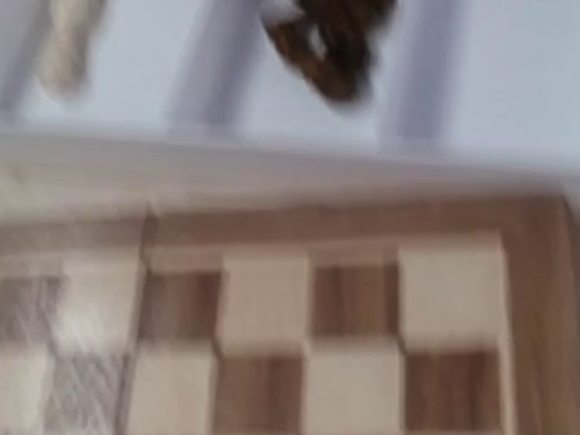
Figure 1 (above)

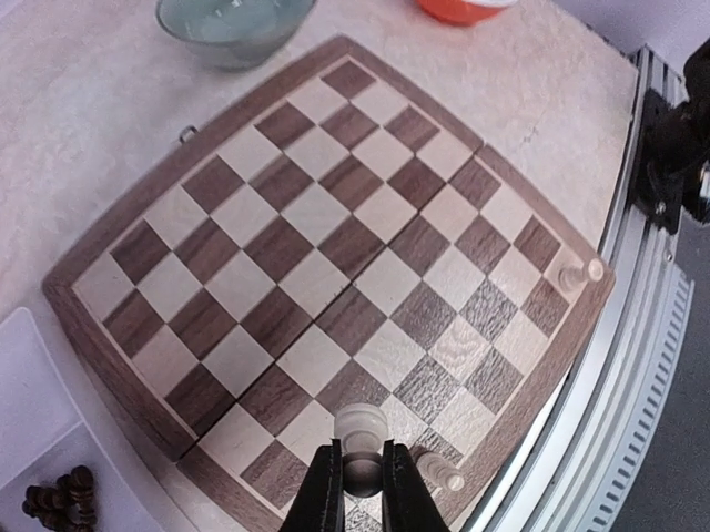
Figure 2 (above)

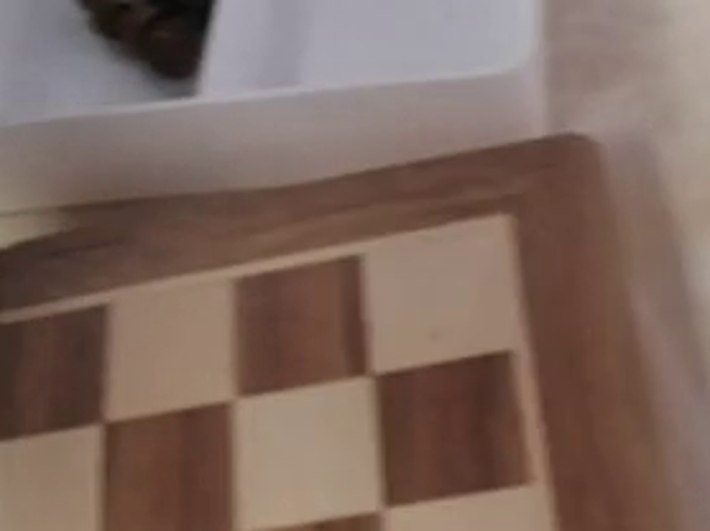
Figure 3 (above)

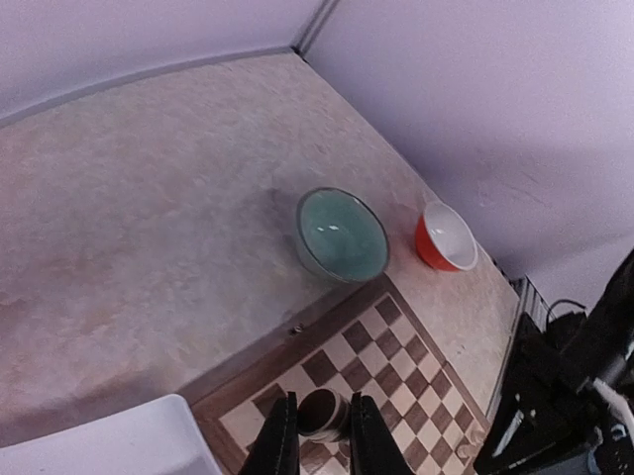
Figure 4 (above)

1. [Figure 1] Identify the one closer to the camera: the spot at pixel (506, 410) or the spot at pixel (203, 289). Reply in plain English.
The spot at pixel (506, 410), by the look of it.
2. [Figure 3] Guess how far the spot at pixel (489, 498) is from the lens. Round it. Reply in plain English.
It's about 0.25 meters away.
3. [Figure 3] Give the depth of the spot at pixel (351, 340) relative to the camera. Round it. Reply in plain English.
Estimated at 0.27 meters.
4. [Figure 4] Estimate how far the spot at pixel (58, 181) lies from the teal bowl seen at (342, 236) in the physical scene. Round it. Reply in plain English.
Just about 0.34 meters.
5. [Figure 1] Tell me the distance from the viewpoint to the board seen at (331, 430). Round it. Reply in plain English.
Roughly 0.27 meters.
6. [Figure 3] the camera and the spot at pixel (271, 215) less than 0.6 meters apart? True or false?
true
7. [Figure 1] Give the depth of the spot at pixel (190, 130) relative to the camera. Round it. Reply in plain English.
Somewhere near 0.37 meters.
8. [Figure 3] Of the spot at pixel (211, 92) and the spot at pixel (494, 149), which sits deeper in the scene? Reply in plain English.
I'd go with the spot at pixel (211, 92).
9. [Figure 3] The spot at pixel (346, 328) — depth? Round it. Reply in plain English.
Roughly 0.28 meters.
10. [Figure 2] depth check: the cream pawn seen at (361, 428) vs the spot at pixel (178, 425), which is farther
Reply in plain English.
The spot at pixel (178, 425) lies farther out.
